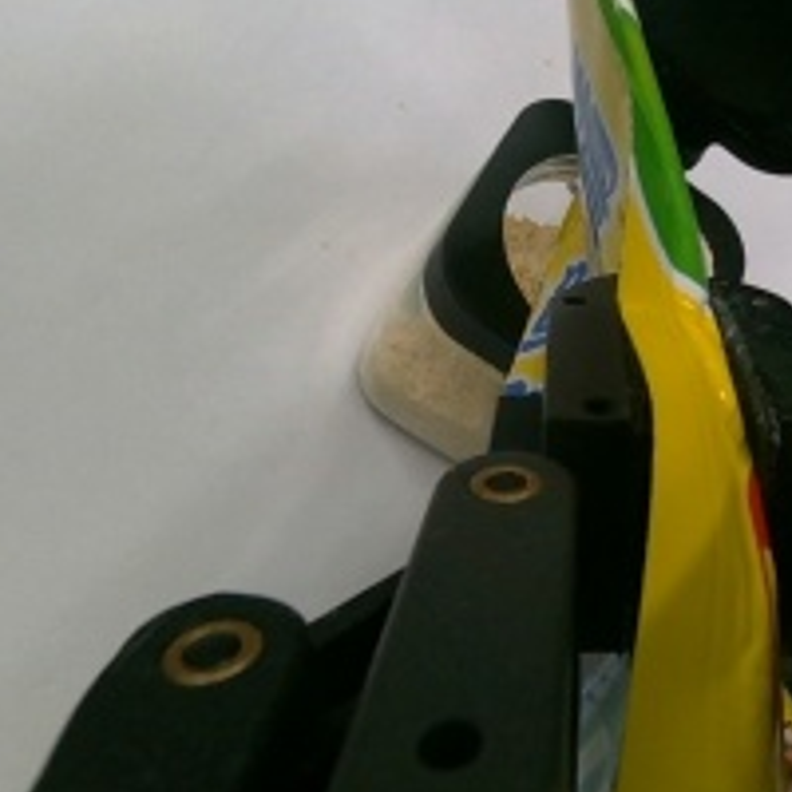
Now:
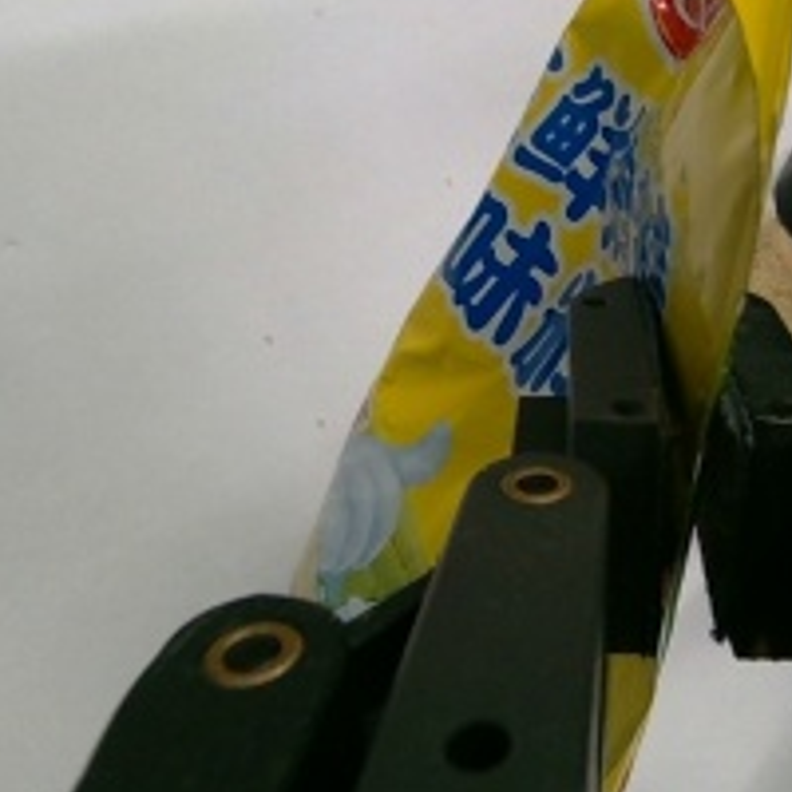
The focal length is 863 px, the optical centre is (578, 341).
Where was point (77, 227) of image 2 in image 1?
out of view
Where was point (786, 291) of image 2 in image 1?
[475, 385]
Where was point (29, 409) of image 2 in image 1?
out of view
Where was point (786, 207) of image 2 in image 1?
[433, 299]
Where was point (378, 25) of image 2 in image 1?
out of view
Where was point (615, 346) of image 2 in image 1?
on the gripper
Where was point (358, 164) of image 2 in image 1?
out of view
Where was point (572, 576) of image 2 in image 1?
on the gripper
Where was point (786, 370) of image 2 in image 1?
on the gripper
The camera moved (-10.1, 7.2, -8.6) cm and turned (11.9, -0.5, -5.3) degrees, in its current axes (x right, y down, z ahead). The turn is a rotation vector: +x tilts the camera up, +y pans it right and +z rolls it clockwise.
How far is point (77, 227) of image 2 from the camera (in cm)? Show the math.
Same point in image 1: out of view, so can't triangulate
Depth ≈ 23.3 cm
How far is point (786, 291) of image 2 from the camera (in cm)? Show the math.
Same point in image 1: (475, 385)
Lens distortion: small
Without the rotation = (475, 385) rotated by (-11.9, 0.5, 5.3) degrees = (467, 559)
Parallax in x = 467 − 786 = -319 px
Pixels from centre = 467 − 578 = -111 px
Depth = (focal length × move right − pixels from centre × move ahead) / parallax = (863 × (-10.1) − (-111) × (-8.6)) / (-319) = (-8716.3 − 954.6) / (-319) = -9670.9 / (-319) = 30.3 cm
